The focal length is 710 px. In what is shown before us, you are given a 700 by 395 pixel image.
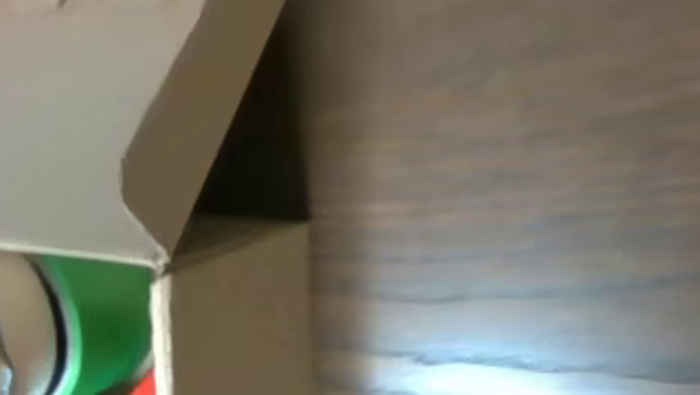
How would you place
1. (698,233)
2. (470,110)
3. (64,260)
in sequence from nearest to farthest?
(698,233) < (470,110) < (64,260)

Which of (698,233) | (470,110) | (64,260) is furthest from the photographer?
(64,260)

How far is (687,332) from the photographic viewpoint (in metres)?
0.25

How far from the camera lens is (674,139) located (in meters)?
0.24

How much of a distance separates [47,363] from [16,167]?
8.3 centimetres

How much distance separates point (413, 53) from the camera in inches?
10.98

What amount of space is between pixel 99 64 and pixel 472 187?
151 mm

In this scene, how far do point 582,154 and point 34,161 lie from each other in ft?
0.64

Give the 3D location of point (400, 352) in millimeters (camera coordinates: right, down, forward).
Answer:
(21, 64, 296)

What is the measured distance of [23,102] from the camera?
0.28 m

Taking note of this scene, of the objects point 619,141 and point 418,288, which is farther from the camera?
point 418,288

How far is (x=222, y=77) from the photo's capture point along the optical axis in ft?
0.78

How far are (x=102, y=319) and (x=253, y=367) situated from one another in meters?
0.08

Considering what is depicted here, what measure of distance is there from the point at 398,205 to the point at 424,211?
11 mm

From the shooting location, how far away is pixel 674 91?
0.24 m

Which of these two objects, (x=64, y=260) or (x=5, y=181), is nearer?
(x=5, y=181)

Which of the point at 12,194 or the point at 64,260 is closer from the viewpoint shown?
the point at 12,194

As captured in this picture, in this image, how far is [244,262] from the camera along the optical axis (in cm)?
25.2

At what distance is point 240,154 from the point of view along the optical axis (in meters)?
0.32

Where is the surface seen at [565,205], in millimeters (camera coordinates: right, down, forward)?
(81, 3, 262)

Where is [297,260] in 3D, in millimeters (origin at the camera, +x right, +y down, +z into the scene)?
(-21, 26, 294)

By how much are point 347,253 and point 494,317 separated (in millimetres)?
66

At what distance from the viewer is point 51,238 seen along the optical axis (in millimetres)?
228
